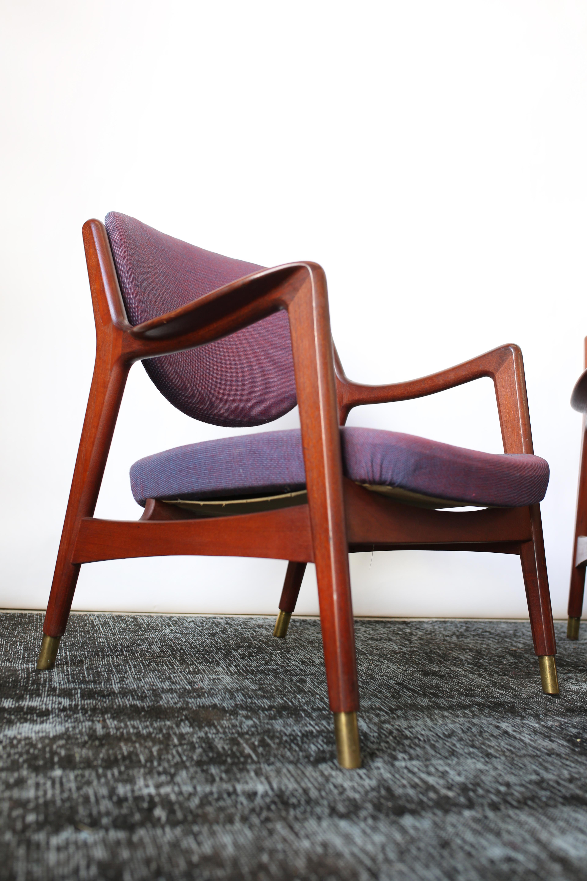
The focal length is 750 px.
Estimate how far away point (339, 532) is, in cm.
88.7
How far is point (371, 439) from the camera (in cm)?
91.1
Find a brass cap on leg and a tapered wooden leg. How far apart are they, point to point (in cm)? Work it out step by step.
Brass cap on leg: pixel (347, 740), depth: about 86.3 cm
Tapered wooden leg: pixel (326, 486), depth: about 88.8 cm
Offset in the image plane: about 29.2 cm
Depth offset = 88.8 - 86.3 = 2.5 cm
Total distance = sqrt(offset in the image plane^2 + depth offset^2) = sqrt(29.2^2 + 2.5^2) = 29.3 cm
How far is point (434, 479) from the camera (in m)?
0.95
